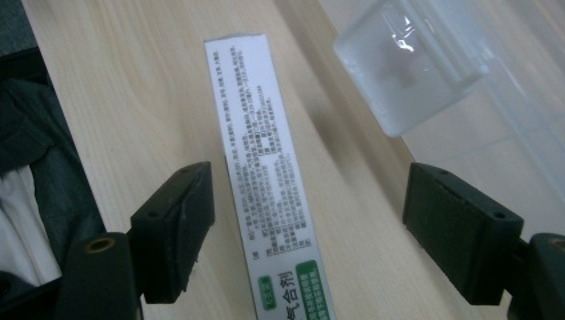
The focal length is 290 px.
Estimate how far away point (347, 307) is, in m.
0.192
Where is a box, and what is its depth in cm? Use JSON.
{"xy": [264, 180], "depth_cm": 11.1}
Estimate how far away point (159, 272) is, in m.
0.069
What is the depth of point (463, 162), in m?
0.221
